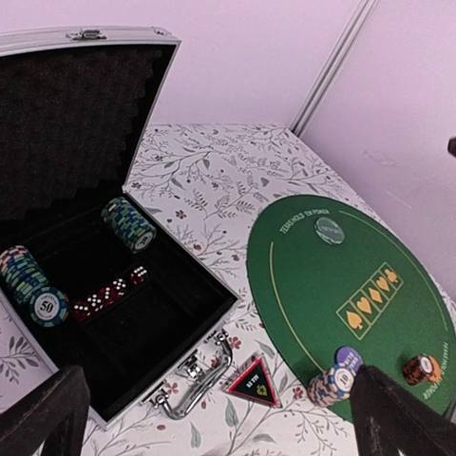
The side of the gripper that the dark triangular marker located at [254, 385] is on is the right.
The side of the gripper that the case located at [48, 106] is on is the left.
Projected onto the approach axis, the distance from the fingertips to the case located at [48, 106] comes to 7.3 in.
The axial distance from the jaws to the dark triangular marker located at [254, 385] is 5.9 in.
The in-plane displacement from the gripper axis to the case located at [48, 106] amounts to 5.6 in to the left and 3.0 in up.
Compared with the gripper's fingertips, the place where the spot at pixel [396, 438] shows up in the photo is lower.
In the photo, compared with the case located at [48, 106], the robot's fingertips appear lower.
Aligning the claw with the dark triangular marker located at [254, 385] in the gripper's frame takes 1.5 in to the right and 8.0 in down.
